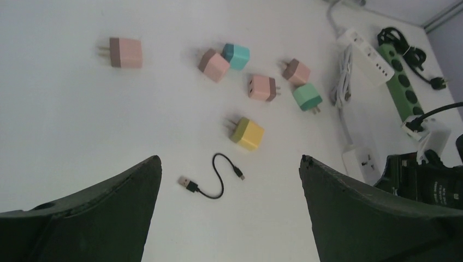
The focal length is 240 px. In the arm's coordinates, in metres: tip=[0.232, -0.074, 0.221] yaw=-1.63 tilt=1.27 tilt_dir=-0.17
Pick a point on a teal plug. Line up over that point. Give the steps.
Teal plug: pixel (235, 54)
Going straight down, the gripper lands at: (182, 196)
Offset right in the picture ≈ 0.070 m
Offset up in the picture ≈ 0.239 m
Picture right, in the arm's axes = (cos(yaw), sin(yaw)) = (cos(-1.63), sin(-1.63)) = (-0.059, -0.998)
Picture up, in the arm's axes = (-sin(yaw), cos(yaw)) = (0.998, -0.059)
Move = offset right · picture right + offset up · picture up = 0.070 · (-0.059, -0.998) + 0.239 · (0.998, -0.059) = (0.234, -0.084) m
New position = tip + move = (0.232, -0.074) + (0.234, -0.084) = (0.466, -0.158) m
Distance to move = √(0.234² + (-0.084)²) = 0.249 m
Lined up before the move (within 0.02 m)? 0.249 ≥ 0.02, so no
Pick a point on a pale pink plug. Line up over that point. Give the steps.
Pale pink plug: pixel (214, 65)
Going straight down, the gripper lands at: (182, 196)
Offset right in the picture ≈ 0.034 m
Offset up in the picture ≈ 0.209 m
Picture right, in the arm's axes = (cos(yaw), sin(yaw)) = (cos(-1.63), sin(-1.63)) = (-0.059, -0.998)
Picture up, in the arm's axes = (-sin(yaw), cos(yaw)) = (0.998, -0.059)
Move = offset right · picture right + offset up · picture up = 0.034 · (-0.059, -0.998) + 0.209 · (0.998, -0.059) = (0.207, -0.046) m
New position = tip + move = (0.232, -0.074) + (0.207, -0.046) = (0.439, -0.120) m
Distance to move = √(0.207² + (-0.046)²) = 0.212 m
Lined up before the move (within 0.02 m)? 0.212 ≥ 0.02, so no
